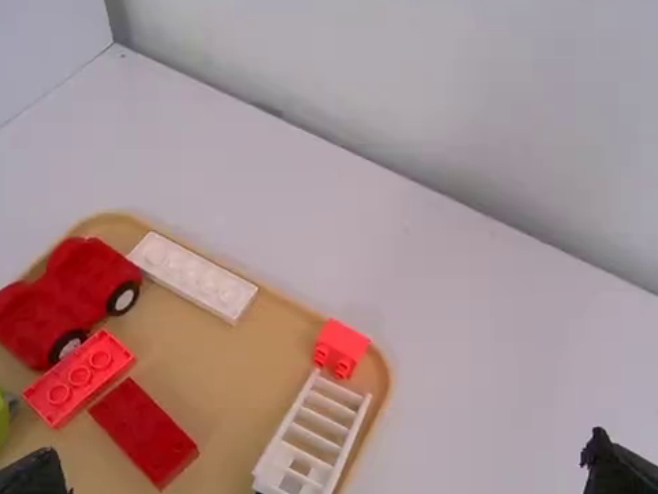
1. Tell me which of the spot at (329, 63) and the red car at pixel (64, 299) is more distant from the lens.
the spot at (329, 63)
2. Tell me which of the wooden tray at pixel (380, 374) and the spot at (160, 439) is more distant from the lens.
the wooden tray at pixel (380, 374)
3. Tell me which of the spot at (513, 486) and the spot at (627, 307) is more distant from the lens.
the spot at (627, 307)
